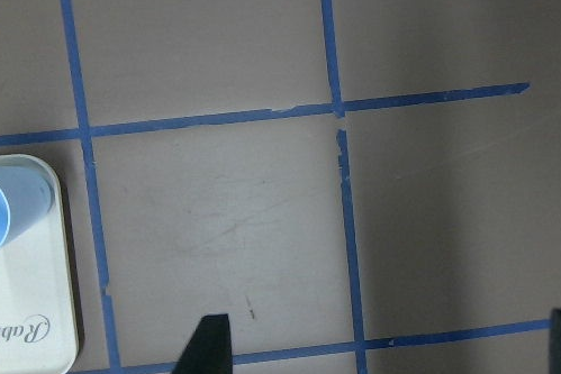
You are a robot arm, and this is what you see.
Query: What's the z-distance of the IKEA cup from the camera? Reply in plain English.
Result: The camera sees the IKEA cup at a depth of 434 mm.
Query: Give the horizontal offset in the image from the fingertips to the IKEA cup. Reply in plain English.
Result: For the fingers to line up with the IKEA cup, the hand should shift 289 mm to the left.
